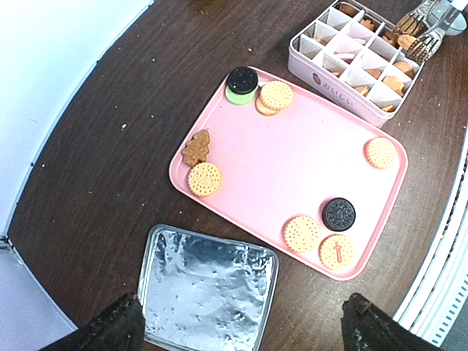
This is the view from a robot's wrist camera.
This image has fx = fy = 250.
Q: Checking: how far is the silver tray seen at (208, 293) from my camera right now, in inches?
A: about 12.5 in
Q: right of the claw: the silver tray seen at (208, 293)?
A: no
